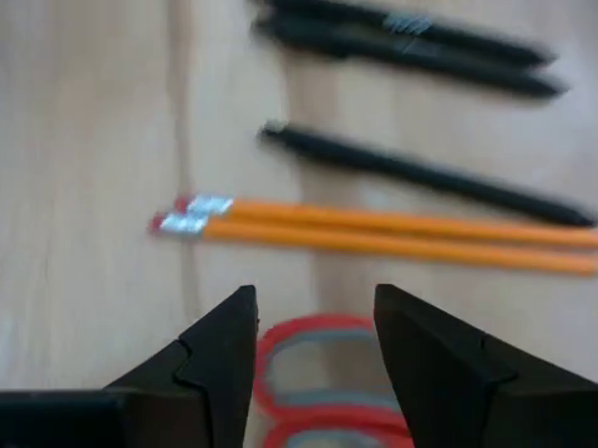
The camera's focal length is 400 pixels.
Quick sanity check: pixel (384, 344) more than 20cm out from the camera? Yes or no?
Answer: no
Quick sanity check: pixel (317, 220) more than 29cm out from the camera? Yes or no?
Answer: no
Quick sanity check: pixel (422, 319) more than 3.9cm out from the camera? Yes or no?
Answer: yes
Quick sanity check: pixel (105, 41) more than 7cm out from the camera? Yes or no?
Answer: yes
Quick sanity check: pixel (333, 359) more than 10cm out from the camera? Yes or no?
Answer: yes
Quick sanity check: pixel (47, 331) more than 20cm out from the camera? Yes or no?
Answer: no
